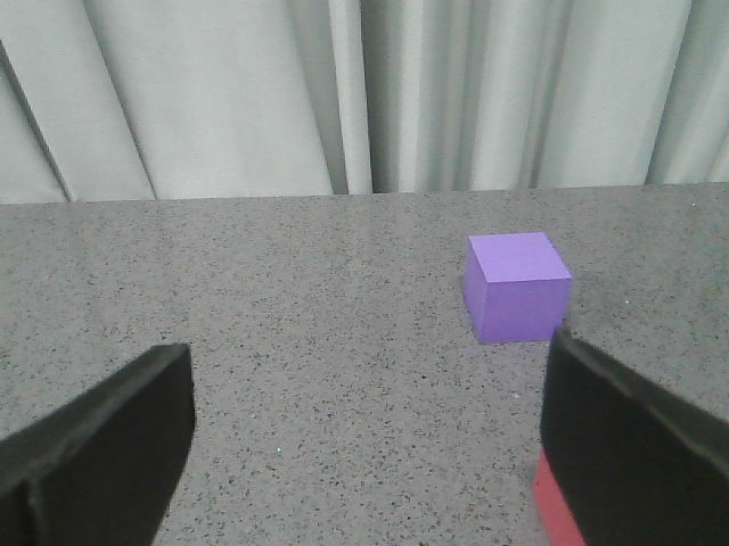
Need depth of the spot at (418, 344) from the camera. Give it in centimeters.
42.6 centimeters.
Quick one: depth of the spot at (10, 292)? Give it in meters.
0.492 meters.
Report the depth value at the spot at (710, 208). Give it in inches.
22.8 inches.
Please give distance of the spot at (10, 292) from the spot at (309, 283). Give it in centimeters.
26.0 centimeters.
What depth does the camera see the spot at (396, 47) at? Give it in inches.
22.3 inches.
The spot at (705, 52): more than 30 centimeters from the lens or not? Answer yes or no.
Yes.
